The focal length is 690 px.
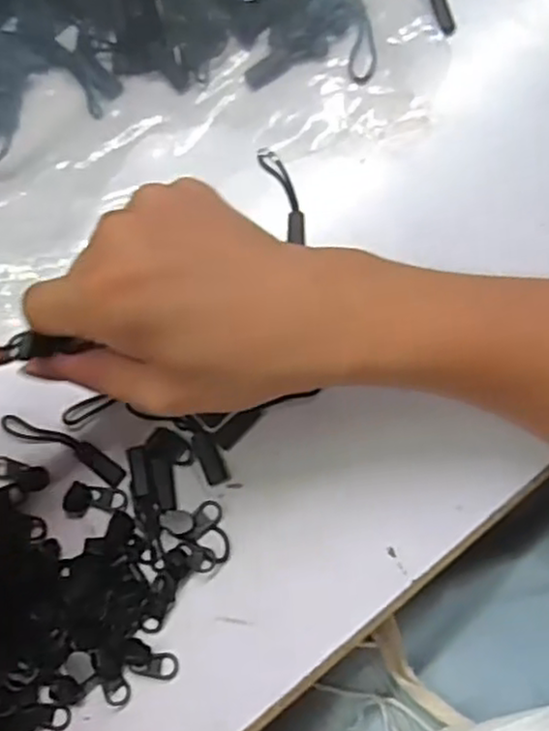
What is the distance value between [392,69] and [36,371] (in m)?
0.225

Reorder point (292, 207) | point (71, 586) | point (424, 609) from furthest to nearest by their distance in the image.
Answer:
point (424, 609)
point (292, 207)
point (71, 586)

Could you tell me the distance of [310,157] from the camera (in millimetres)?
341

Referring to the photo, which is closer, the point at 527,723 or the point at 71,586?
the point at 71,586

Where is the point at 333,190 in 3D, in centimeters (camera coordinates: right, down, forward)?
(2.9, -8.5, 33.9)

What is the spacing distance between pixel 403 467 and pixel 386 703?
0.549 ft

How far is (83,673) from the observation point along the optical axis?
0.965 feet

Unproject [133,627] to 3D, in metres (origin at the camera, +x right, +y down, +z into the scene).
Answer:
(-0.061, 0.114, 0.302)

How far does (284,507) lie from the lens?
1.026ft

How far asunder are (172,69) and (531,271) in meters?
0.202

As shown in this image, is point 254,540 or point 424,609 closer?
point 254,540

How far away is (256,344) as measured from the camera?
23.0 centimetres

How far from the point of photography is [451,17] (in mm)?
348

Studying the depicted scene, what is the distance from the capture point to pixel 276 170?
0.341m

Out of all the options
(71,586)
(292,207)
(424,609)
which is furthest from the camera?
(424,609)

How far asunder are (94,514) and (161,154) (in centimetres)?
17.7

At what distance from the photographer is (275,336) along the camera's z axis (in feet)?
0.757

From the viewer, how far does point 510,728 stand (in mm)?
346

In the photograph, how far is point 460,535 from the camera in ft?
0.999

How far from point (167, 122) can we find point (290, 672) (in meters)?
0.267

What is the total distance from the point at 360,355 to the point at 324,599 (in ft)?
0.409

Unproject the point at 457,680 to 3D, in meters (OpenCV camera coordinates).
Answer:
(0.104, 0.180, 0.384)

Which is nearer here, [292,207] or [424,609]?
[292,207]
